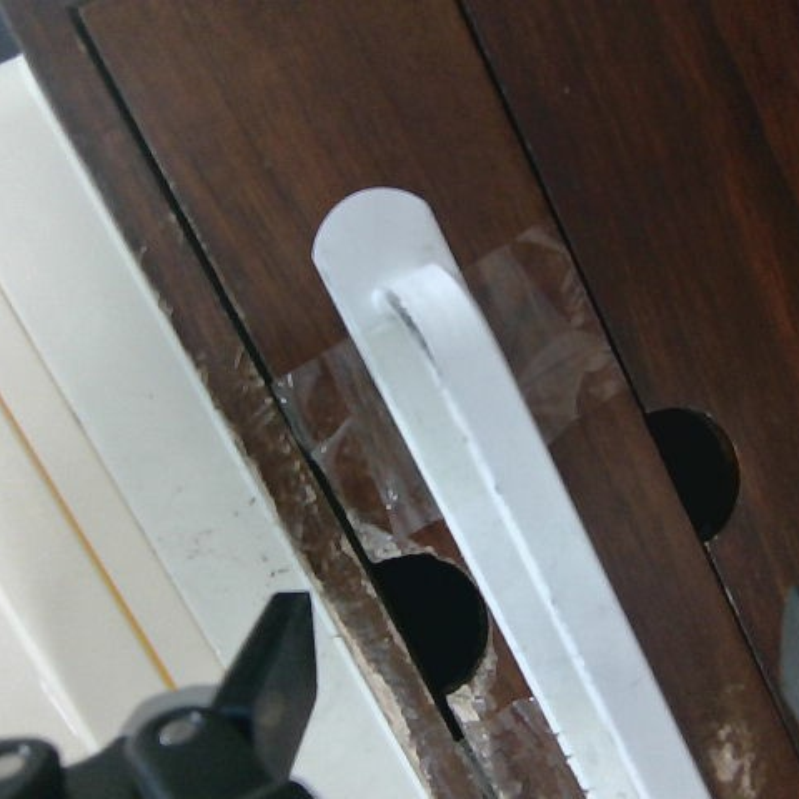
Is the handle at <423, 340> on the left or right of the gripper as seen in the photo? Left
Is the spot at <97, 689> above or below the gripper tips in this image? Below
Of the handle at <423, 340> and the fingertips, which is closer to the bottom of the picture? The fingertips
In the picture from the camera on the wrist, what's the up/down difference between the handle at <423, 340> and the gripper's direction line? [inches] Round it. Up: 2 inches
